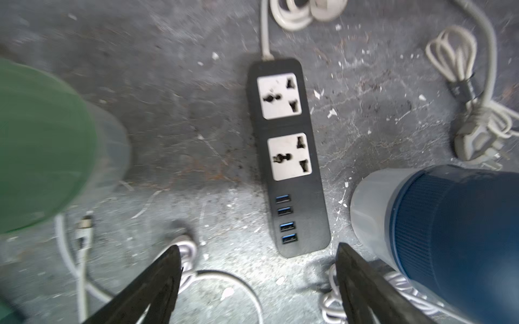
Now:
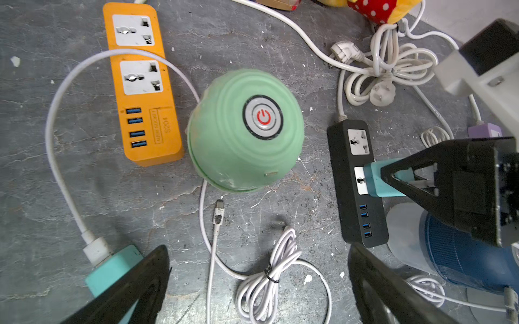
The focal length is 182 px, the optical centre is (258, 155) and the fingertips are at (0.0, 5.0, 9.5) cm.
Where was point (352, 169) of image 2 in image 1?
[266, 144]
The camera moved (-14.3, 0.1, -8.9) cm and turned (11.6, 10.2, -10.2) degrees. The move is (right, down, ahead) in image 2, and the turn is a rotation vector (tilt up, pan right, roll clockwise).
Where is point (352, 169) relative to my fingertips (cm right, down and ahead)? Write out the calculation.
Same point in image 1: (266, 144)
Lens distortion: small
With the camera's turn undone = (266, 144) rotated by (-11.6, -10.2, 10.2) degrees = (232, 180)
Disparity in x = 232 − 352 = -120 px
Pixels from centre = 232 − 258 = -26 px
Depth = (focal length × move right − pixels from centre × move ahead) / disparity = (182 × (-14.3) − (-26) × (-8.9)) / (-120) = (-2602.6 − 231.4) / (-120) = -2834 / (-120) = 23.6 cm
Right of the camera = (x − centre x) × depth / focal length = (352 − 258) × 23.6 / 182 = 12.2 cm
Down from the camera = (y − centre y) × depth / focal length = (169 − 155) × 23.6 / 182 = 1.8 cm
From the fingertips = (right, down, depth) − fingertips = (12.2, 1.8, 23.6) − (0.0, 5.0, 9.5) = (12.2, -3.2, 14.1) cm
Is that point where the fingertips would close? no
